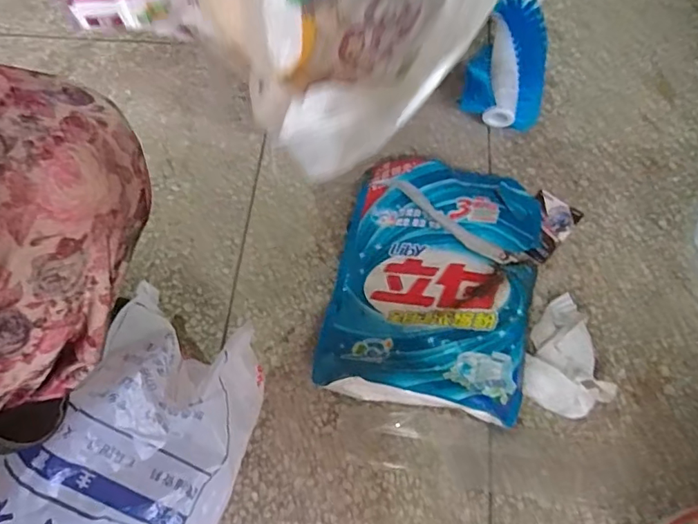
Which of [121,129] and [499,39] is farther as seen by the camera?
[499,39]

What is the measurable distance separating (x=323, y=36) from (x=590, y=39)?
0.399 m

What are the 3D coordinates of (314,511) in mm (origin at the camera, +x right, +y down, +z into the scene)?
(-34, 245, 516)

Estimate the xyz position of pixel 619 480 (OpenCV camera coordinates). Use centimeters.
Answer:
(26.2, 21.1, 51.0)

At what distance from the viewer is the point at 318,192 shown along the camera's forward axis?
66.7cm

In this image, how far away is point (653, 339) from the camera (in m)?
0.566

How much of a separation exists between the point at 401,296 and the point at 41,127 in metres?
0.433

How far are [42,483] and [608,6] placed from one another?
87.4 centimetres

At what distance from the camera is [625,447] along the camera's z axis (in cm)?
52.3

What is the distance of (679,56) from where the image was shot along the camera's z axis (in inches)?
28.27

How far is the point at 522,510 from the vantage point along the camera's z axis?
1.658 ft

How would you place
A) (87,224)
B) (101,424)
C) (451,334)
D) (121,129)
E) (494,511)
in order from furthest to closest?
1. (451,334)
2. (494,511)
3. (101,424)
4. (121,129)
5. (87,224)

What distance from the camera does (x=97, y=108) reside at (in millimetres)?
256

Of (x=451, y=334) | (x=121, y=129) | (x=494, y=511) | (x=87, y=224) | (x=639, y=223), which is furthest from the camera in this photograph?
(x=639, y=223)

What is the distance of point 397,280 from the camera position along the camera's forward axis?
611mm

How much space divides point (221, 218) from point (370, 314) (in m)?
0.222

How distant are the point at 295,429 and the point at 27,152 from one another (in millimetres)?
407

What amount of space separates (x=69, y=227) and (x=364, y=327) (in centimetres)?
38.9

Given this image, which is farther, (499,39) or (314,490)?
(499,39)

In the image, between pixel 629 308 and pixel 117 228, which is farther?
pixel 629 308

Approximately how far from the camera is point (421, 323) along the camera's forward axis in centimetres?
58.2

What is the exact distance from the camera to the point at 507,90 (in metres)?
0.653

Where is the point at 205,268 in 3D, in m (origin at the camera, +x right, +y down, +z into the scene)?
(-0.170, 0.008, 0.632)
